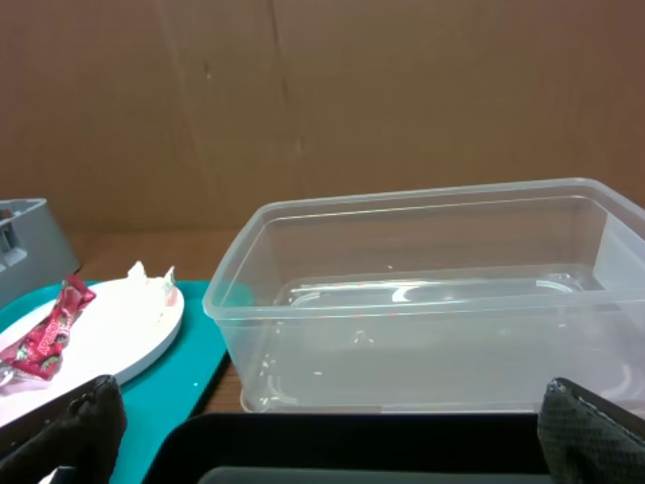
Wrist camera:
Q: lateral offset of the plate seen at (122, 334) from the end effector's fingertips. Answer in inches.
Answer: 8 inches left.
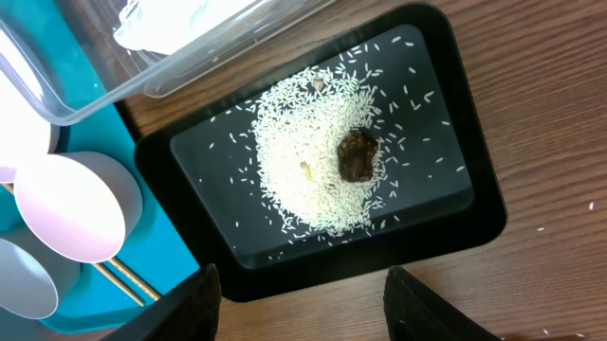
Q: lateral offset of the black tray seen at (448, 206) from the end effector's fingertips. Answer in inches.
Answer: 5 inches right.
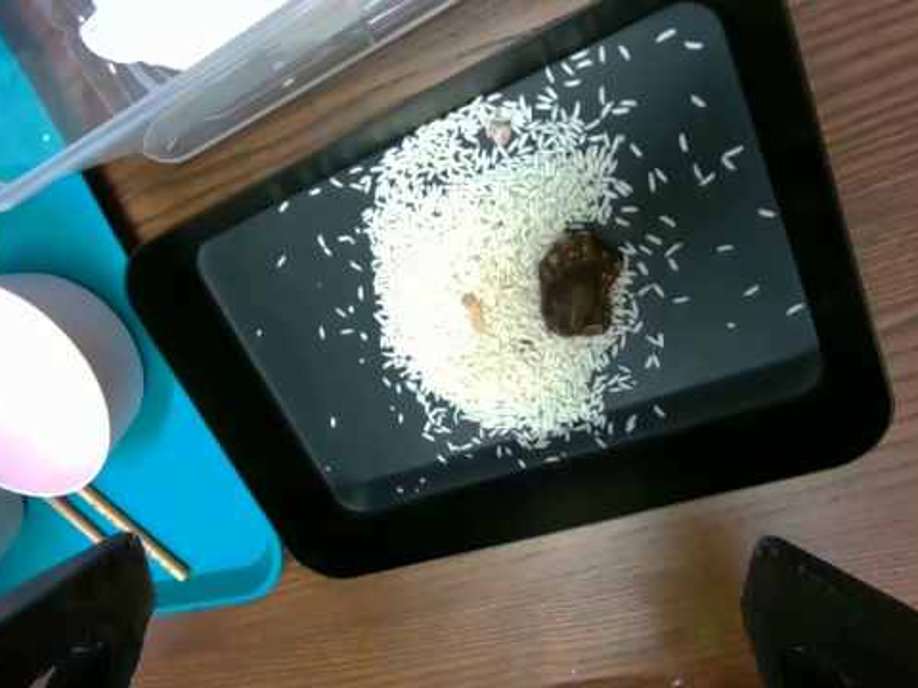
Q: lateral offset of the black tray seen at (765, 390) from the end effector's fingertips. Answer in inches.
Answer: 5 inches right.
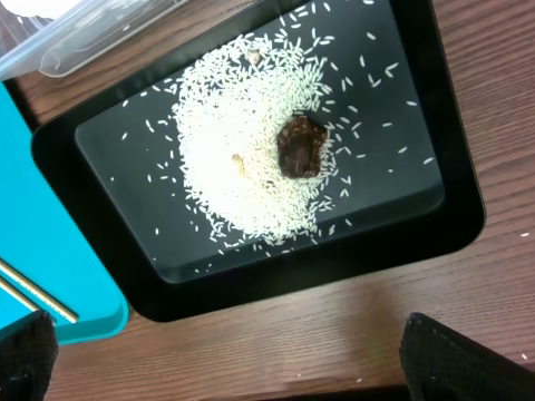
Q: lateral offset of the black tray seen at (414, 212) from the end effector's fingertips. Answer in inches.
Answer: 5 inches right.
